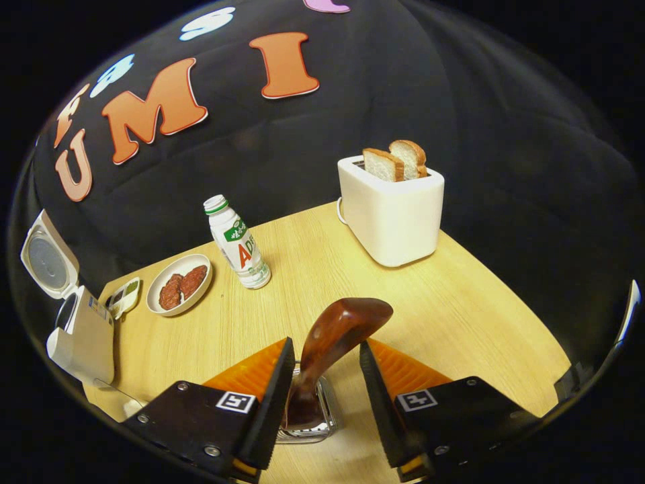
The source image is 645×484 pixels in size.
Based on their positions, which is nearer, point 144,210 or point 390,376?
point 390,376

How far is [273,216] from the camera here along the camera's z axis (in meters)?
0.657

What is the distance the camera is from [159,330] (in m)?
0.319

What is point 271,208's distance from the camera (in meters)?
0.640

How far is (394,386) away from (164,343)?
1.420 ft

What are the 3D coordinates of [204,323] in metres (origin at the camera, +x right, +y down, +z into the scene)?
(-0.219, 0.170, 0.327)

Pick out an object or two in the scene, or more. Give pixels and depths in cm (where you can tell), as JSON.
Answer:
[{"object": "wooden spoon", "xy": [332, 342], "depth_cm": 10.2}, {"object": "chopstick holder", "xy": [329, 418]}]

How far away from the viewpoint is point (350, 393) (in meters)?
0.188

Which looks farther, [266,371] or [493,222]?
[493,222]

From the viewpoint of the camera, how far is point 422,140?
1.910 feet

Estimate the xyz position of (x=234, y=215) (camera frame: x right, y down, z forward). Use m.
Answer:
(-0.140, -0.048, 0.321)

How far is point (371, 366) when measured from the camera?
0.333ft

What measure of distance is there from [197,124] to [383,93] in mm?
543

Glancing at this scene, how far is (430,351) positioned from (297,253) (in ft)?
1.088

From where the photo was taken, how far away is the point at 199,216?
59.5cm

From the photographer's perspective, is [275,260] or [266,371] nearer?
[266,371]

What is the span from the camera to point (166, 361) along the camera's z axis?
0.252m

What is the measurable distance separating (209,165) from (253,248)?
36.2 centimetres
